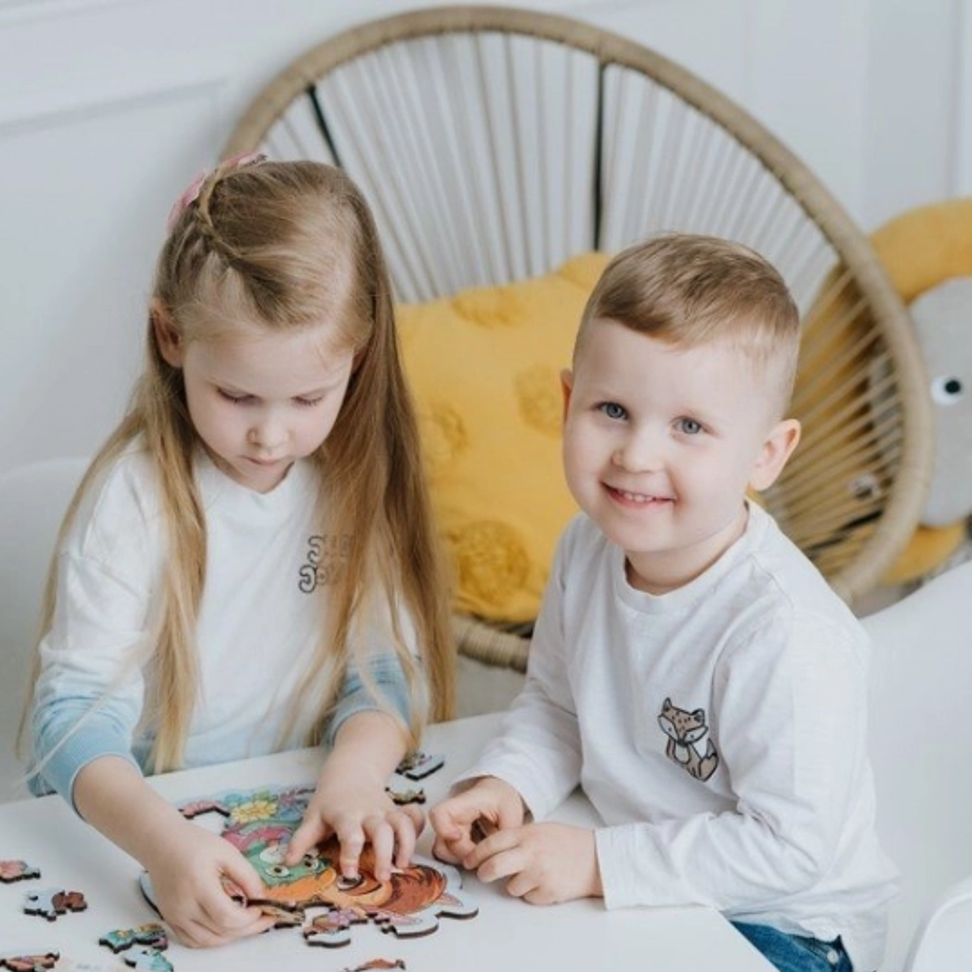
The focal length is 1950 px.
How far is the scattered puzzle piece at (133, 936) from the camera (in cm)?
128.2
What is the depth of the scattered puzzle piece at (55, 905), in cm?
133.3
